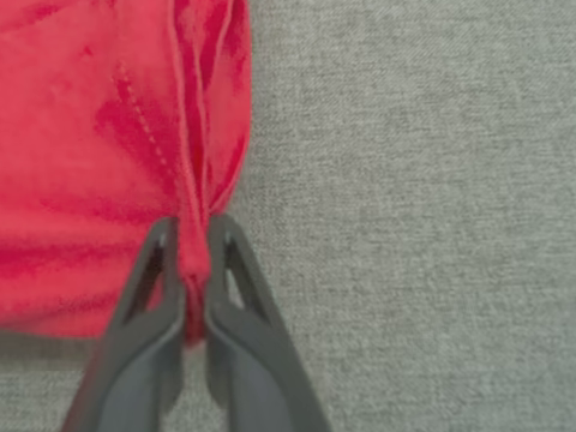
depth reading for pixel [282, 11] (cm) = 17.0
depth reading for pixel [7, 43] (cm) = 15.2
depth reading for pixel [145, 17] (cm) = 12.0
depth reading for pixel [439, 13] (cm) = 17.3
